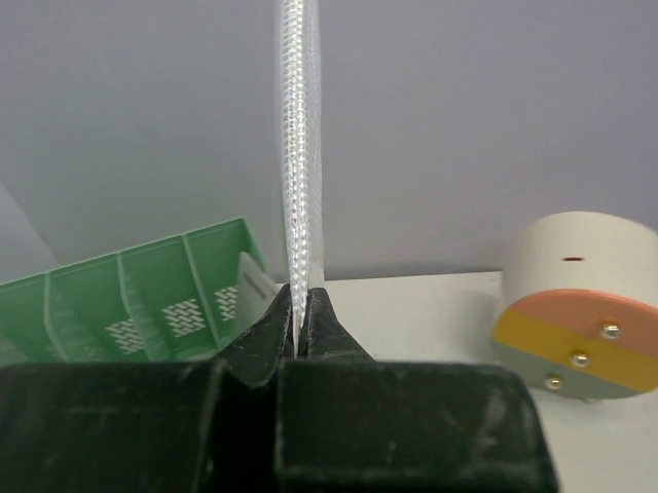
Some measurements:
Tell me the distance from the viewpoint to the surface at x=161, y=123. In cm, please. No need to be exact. 53 centimeters
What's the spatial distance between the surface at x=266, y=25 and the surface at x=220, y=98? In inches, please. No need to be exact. 4 inches
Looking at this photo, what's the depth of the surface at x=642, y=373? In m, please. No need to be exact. 0.54 meters
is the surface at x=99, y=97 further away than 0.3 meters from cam Yes
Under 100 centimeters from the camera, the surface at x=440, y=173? Yes
